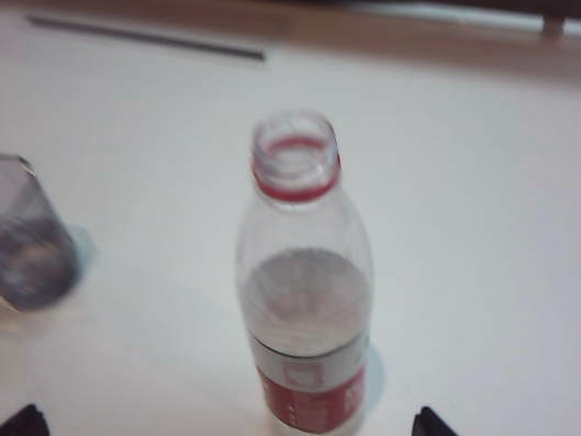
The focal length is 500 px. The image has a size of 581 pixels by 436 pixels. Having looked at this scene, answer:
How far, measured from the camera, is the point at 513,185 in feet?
1.524

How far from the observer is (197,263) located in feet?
1.403

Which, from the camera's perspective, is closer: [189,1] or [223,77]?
[223,77]

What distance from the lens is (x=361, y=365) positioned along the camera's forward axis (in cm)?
26.3

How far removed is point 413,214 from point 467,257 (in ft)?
0.199

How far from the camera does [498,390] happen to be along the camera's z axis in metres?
0.341

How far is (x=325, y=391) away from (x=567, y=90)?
0.466 meters

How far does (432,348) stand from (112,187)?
333mm

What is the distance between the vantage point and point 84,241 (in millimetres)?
451

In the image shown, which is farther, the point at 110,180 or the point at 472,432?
the point at 110,180

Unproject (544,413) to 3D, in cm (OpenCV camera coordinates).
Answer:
(16.6, 12.8, 32.9)

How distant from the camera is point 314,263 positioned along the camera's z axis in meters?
0.196

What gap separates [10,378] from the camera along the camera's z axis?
0.367 meters

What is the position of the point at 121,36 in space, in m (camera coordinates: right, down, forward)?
(-0.230, -0.246, 0.685)

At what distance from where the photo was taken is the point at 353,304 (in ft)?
0.713

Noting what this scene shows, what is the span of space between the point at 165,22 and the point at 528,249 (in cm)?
55.4

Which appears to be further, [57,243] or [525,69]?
[525,69]

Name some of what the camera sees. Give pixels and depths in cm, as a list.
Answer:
- mug (3, 234): 34.1 cm
- bottle (304, 299): 20.3 cm
